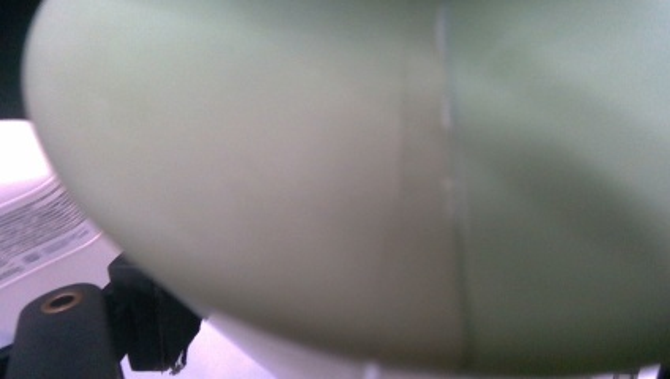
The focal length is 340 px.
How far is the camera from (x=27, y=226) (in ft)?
0.567

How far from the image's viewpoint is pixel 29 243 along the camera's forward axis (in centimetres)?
18.0

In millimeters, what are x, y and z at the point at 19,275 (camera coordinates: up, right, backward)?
(-48, -174, -189)

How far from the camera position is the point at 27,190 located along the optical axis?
0.537 feet

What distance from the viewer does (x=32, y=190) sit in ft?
0.541

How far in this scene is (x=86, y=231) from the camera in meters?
0.198

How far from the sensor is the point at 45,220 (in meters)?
0.177

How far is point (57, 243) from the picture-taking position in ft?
0.625

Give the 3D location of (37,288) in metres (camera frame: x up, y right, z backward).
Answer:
(-0.059, -0.176, -0.202)

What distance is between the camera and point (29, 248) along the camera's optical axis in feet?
0.596
